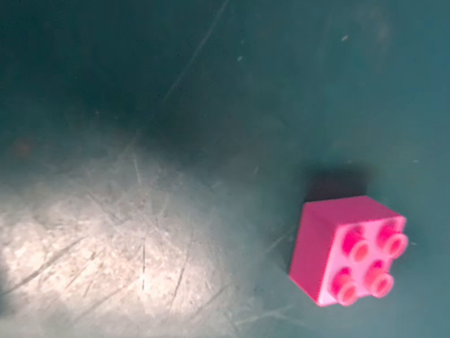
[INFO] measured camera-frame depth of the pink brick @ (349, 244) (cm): 13
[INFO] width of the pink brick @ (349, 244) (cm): 4
